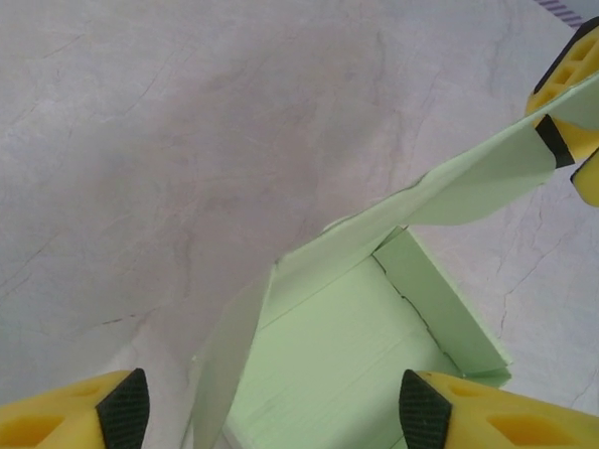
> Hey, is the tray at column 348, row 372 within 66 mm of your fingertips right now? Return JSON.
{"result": false}
